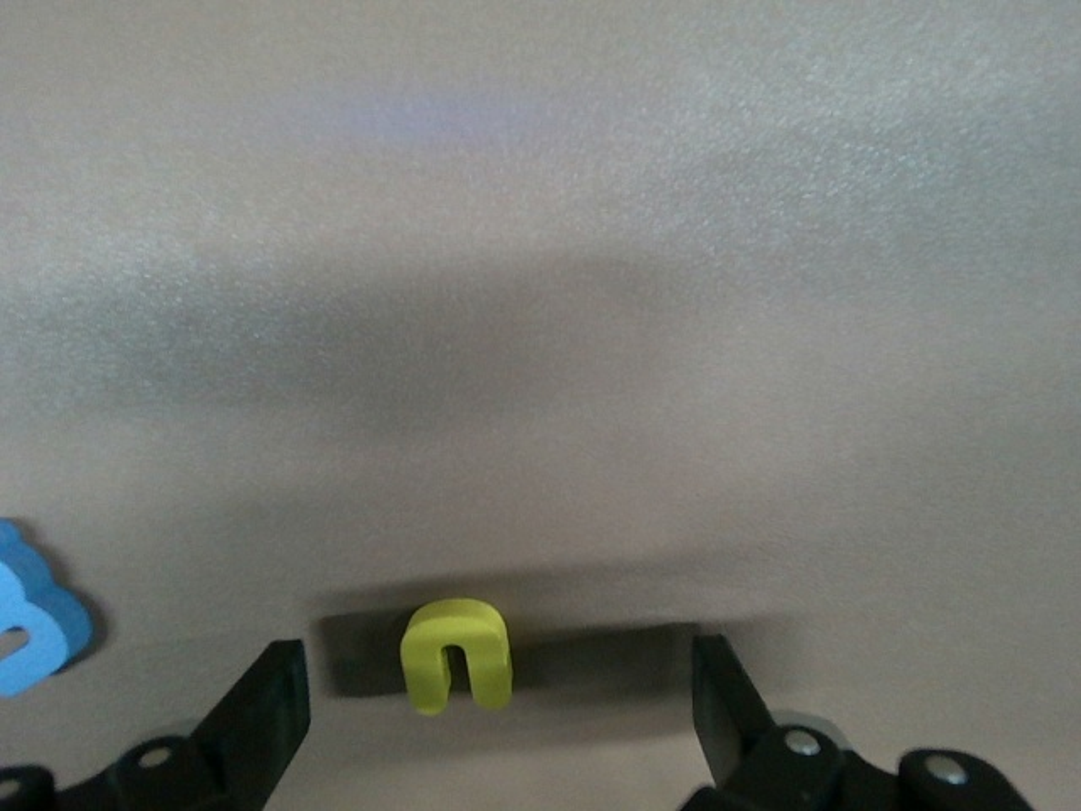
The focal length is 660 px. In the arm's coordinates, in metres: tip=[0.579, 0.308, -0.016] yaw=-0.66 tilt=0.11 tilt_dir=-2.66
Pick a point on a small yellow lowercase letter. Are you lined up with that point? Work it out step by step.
Small yellow lowercase letter: at (456, 625)
Going straight down, the gripper lands at: (501, 646)
Gap right in the image ≈ -0.007 m
Gap up in the image ≈ 0.017 m
Image right, in the arm's axes = (cos(yaw), sin(yaw)) = (cos(-0.66), sin(-0.66)) = (0.790, -0.613)
Image up, in the arm's axes = (-sin(yaw), cos(yaw)) = (0.613, 0.790)
Move = gap right · image right + gap up · image up = -0.007 · (0.790, -0.613) + 0.017 · (0.613, 0.790) = (0.005, 0.018) m
New position = tip + move = (0.579, 0.308) + (0.005, 0.018) = (0.584, 0.326) m
Distance to move = √(0.005² + 0.018²) = 0.019 m
Lined up (within 0.02 m)? 0.019 < 0.02, so yes
